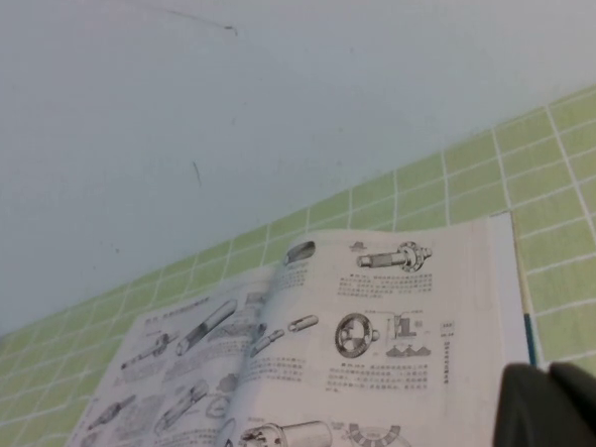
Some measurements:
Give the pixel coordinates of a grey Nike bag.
Grey Nike bag not found.

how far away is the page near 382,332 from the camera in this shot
397 millimeters.

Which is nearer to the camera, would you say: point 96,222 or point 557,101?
Point 557,101.

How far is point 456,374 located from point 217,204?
327 millimeters.

